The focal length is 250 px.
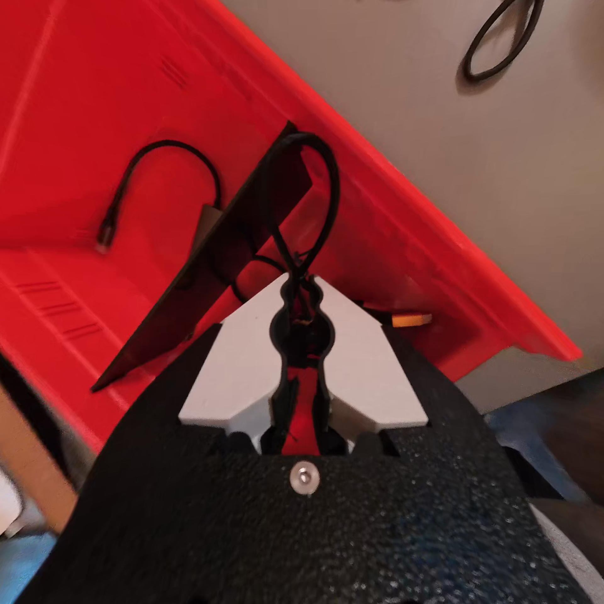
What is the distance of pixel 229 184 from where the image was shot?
20.2cm

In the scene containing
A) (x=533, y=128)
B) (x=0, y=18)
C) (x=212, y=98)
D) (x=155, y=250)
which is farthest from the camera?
(x=155, y=250)

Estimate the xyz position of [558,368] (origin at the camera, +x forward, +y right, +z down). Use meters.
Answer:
(0.172, 0.174, 0.045)

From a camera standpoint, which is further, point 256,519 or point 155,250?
point 155,250

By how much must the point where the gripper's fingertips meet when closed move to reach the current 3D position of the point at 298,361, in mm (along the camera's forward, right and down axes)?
(39, -3, 60)

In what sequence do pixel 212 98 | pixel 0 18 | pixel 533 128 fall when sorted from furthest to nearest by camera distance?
1. pixel 212 98
2. pixel 533 128
3. pixel 0 18

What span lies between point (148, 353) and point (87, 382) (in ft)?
0.122

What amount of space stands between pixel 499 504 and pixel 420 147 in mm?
191

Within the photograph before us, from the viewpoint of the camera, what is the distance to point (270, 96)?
0.360 ft

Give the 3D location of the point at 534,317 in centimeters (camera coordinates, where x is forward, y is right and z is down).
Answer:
(8.3, 7.6, 0.5)

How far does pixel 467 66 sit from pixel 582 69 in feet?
0.199

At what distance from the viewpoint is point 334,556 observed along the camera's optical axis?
0.040m

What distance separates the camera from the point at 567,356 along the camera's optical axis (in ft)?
0.272

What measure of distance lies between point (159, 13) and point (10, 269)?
19.5cm

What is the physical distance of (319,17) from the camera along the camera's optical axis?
169 mm

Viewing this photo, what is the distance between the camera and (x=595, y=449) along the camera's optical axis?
0.211 meters

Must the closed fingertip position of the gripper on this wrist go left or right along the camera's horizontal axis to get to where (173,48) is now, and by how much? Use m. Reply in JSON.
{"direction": "left", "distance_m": 0.086}

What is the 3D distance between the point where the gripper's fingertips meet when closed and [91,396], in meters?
0.156

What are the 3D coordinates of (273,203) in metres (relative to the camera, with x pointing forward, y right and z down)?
(0.152, -0.017, -0.059)

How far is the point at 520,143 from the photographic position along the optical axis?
156 millimetres

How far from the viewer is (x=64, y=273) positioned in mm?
209

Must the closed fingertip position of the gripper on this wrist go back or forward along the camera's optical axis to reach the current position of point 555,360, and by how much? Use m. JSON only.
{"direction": "forward", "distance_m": 0.020}

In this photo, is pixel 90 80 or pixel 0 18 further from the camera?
pixel 90 80

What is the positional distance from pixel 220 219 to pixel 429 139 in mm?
148

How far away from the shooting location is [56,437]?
0.326 meters

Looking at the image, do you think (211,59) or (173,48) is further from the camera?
(173,48)

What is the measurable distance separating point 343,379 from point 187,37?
7.66 inches
